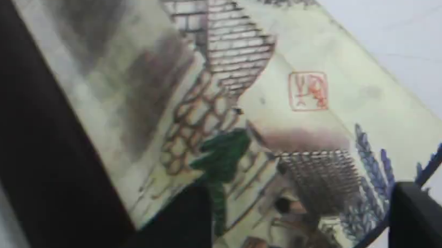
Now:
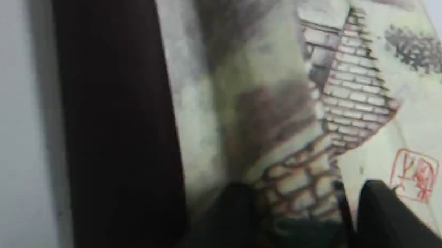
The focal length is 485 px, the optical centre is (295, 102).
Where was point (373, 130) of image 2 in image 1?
[261, 66]
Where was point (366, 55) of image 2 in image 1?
[234, 8]
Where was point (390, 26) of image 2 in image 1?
out of view
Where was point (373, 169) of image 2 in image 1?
[272, 97]
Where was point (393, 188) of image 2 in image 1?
[296, 107]
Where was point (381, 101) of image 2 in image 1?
[260, 41]
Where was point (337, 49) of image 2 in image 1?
[208, 12]
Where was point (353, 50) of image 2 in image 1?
[221, 8]
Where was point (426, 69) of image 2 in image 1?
[287, 2]
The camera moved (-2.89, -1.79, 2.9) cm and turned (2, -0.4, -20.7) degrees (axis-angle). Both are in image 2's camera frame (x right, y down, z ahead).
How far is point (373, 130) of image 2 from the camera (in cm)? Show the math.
Same point in image 1: (261, 66)
Lens distortion: small
Without the rotation = (261, 66) rotated by (-2, 0.4, 20.7) degrees = (276, 74)
Disparity in x = 276 - 373 = -97 px
Pixels from centre = 276 - 295 = -19 px
Depth = (focal length * move right - pixels from centre * move ahead) / disparity = (485 * (-2.89) - (-19) * 2.9) / (-97) = (-1401.65 - (-55.1)) / (-97) = -1346.55 / (-97) = 13.9 cm
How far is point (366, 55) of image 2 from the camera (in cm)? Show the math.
Same point in image 1: (234, 8)
Lens distortion: small
Without the rotation = (234, 8) rotated by (-2, 0.4, 20.7) degrees = (272, 10)
Disparity in x = 272 - 366 = -94 px
Pixels from centre = 272 - 295 = -23 px
Depth = (focal length * move right - pixels from centre * move ahead) / disparity = (485 * (-2.89) - (-23) * 2.9) / (-94) = (-1401.65 - (-66.7)) / (-94) = -1334.95 / (-94) = 14.2 cm
